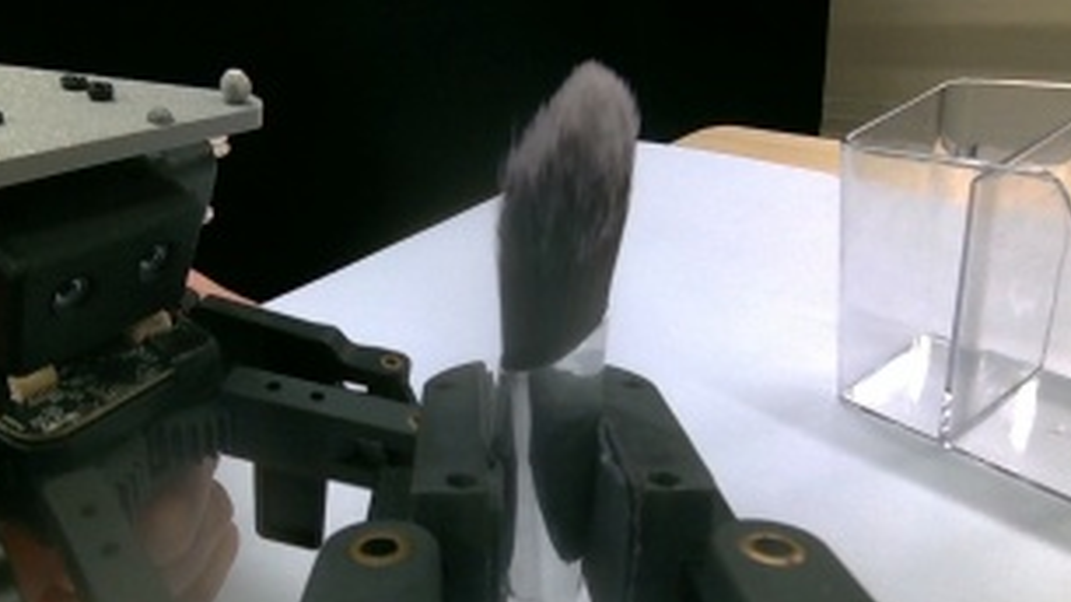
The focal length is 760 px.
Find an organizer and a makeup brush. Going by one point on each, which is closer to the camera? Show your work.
Organizer: pixel (1027, 197), depth ≈ 19.2 cm
Makeup brush: pixel (544, 334), depth ≈ 7.8 cm
Comparison: 7.8 < 19.2
Answer: makeup brush
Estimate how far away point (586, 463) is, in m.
0.09
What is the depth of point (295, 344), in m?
0.18
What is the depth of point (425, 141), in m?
0.87
